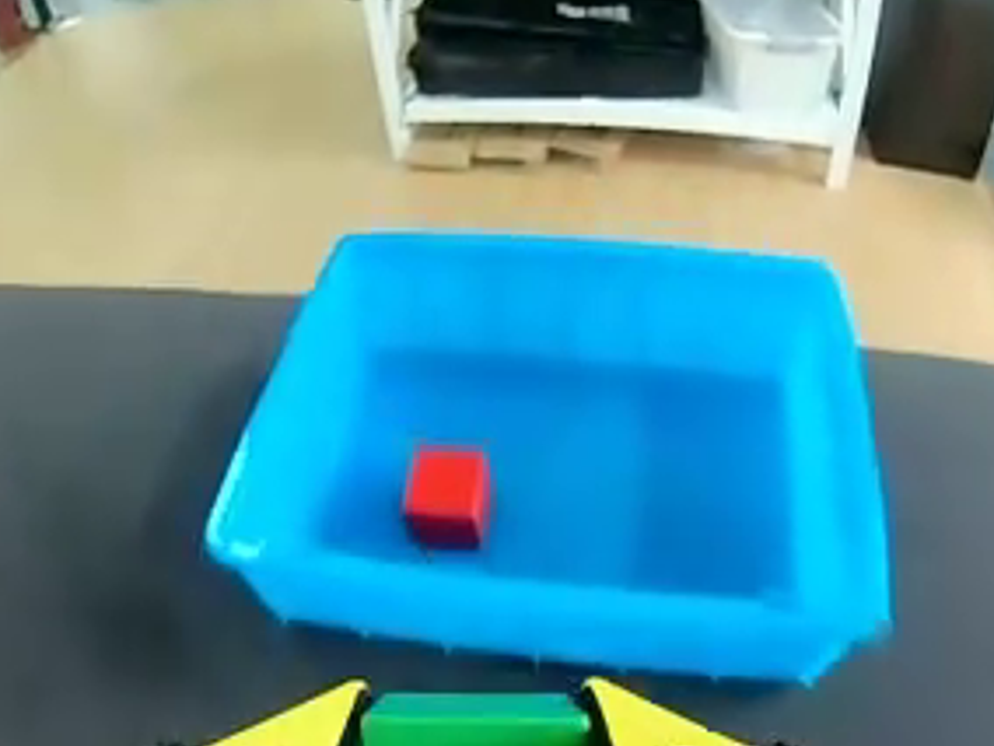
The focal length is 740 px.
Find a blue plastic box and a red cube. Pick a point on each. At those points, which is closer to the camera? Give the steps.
Blue plastic box: at (659, 401), depth ≈ 34.6 cm
Red cube: at (449, 488), depth ≈ 29.1 cm
Depths: 29.1 < 34.6
Closer to the camera: red cube
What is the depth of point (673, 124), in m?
1.624
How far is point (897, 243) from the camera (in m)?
1.492
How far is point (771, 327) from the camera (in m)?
0.319
